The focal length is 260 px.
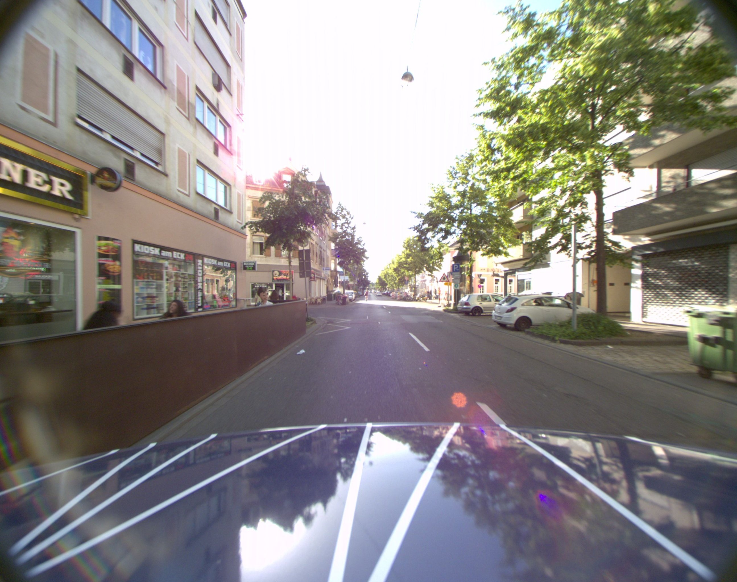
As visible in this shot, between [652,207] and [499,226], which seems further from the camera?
[499,226]

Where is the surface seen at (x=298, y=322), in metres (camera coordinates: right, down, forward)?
(-2.40, 0.96, 8.76)

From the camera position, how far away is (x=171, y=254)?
872cm

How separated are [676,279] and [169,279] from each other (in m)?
19.2

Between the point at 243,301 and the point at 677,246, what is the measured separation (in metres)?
19.0

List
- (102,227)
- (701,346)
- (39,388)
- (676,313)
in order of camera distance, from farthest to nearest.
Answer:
(676,313) → (102,227) → (701,346) → (39,388)

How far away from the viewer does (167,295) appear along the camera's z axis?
881 cm

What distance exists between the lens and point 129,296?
7217mm

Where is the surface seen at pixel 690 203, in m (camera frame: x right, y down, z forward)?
(11.00, -3.09, 8.88)

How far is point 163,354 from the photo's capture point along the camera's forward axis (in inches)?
122

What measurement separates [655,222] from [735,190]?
2.21m

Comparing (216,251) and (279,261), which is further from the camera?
(279,261)

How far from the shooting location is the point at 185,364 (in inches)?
135

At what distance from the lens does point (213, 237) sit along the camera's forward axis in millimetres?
11123

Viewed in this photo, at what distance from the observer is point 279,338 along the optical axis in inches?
271

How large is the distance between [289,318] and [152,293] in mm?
4460

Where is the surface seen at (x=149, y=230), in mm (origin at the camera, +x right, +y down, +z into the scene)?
(-6738, -1945, 7907)

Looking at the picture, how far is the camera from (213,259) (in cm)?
1120

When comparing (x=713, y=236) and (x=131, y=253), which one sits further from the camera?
(x=713, y=236)

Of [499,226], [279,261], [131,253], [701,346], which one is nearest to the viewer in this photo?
[701,346]

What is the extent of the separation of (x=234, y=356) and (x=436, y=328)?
9.40 m

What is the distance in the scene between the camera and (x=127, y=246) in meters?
7.16

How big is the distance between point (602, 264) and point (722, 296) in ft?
16.3
